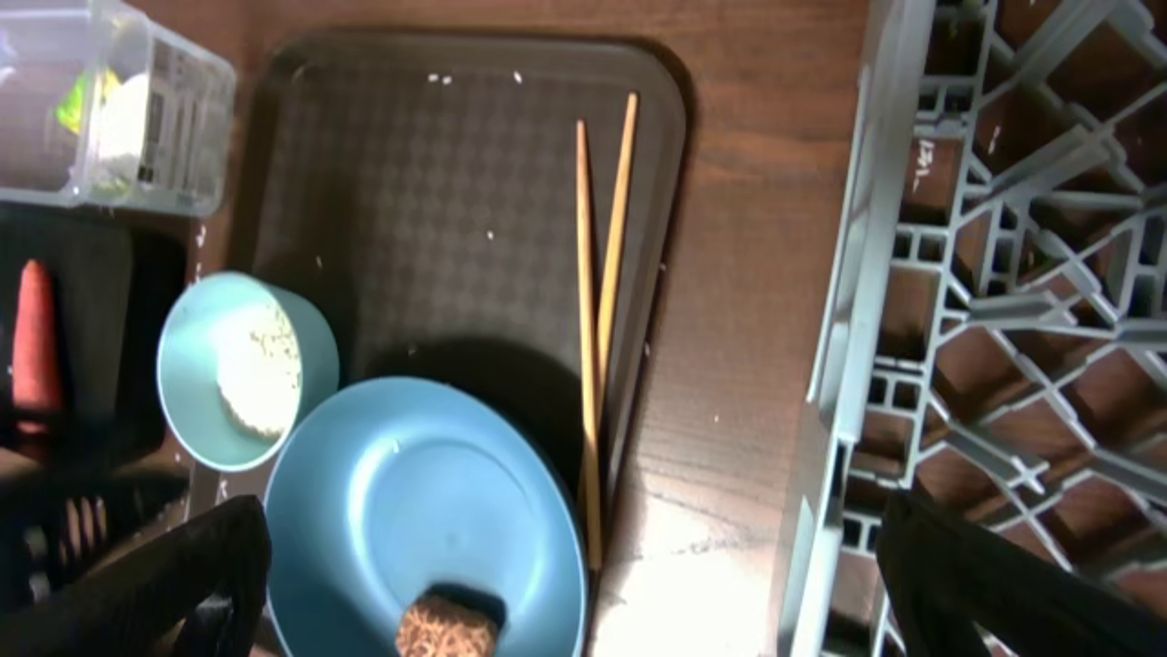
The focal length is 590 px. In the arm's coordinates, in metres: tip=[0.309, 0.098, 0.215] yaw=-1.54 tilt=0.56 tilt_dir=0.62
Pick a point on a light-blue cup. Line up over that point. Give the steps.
Light-blue cup: pixel (228, 292)
Going straight down, the gripper lands at: (723, 407)
Gap right in the picture ≈ -0.301 m
Gap up in the picture ≈ 0.061 m
Picture right, in the arm's axes = (cos(yaw), sin(yaw)) = (cos(-1.54), sin(-1.54)) = (0.031, -1.000)
Picture up, in the arm's axes = (-sin(yaw), cos(yaw)) = (1.000, 0.031)
Move = gap right × picture right + gap up × picture up = -0.301 × (0.031, -1.000) + 0.061 × (1.000, 0.031) = (0.052, 0.303) m
New position = tip + move = (0.309, 0.098) + (0.052, 0.303) = (0.361, 0.401) m
Length of the move = √(0.052² + 0.303²) = 0.307 m
Lined up before moving (within 0.02 m)? 0.307 ≥ 0.02, so no
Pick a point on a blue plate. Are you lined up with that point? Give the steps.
Blue plate: pixel (420, 502)
Going straight down, the gripper lands at: (723, 407)
Gap right in the picture ≈ -0.181 m
Gap up in the picture ≈ -0.066 m
Picture right, in the arm's axes = (cos(yaw), sin(yaw)) = (cos(-1.54), sin(-1.54)) = (0.031, -1.000)
Picture up, in the arm's axes = (-sin(yaw), cos(yaw)) = (1.000, 0.031)
Move = gap right × picture right + gap up × picture up = -0.181 × (0.031, -1.000) + (-0.066) × (1.000, 0.031) = (-0.072, 0.179) m
New position = tip + move = (0.309, 0.098) + (-0.072, 0.179) = (0.237, 0.277) m
Length of the move = √((-0.072)² + 0.179²) = 0.193 m
Lined up (within 0.02 m)? 0.193 ≥ 0.02, so no
